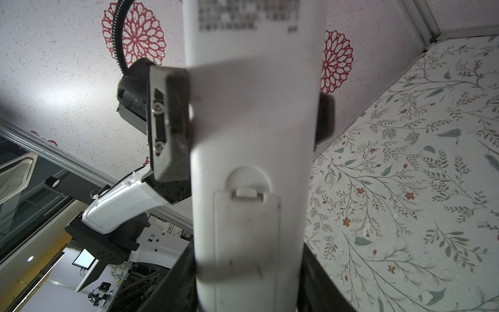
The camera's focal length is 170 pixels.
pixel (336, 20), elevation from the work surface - 22.4cm
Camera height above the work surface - 37.8cm
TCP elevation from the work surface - 32.0cm
